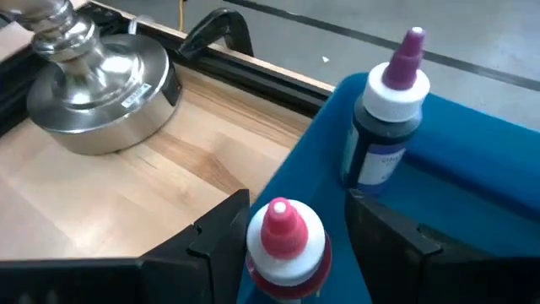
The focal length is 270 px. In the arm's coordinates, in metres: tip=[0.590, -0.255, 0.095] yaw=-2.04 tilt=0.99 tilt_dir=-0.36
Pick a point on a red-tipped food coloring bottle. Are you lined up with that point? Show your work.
Red-tipped food coloring bottle: at (286, 241)
Going straight down, the gripper lands at: (311, 259)
Error right in the picture ≈ -0.003 m
Error up in the picture ≈ -0.022 m, after correcting for the viewing angle (in raw pixels, the point is above the landing spot)
Picture right, in the arm's axes = (cos(yaw), sin(yaw)) = (cos(-2.04), sin(-2.04)) = (-0.452, -0.892)
Picture up, in the arm's axes = (-sin(yaw), cos(yaw)) = (0.892, -0.452)
Move = error right × picture right + error up × picture up = -0.003 × (-0.452, -0.892) + (-0.022) × (0.892, -0.452) = (-0.018, 0.013) m
New position = tip + move = (0.590, -0.255) + (-0.018, 0.013) = (0.572, -0.242) m
Distance to move = √((-0.018)² + 0.013²) = 0.022 m
Lined up (within 0.02 m)? 0.022 ≥ 0.02, so no
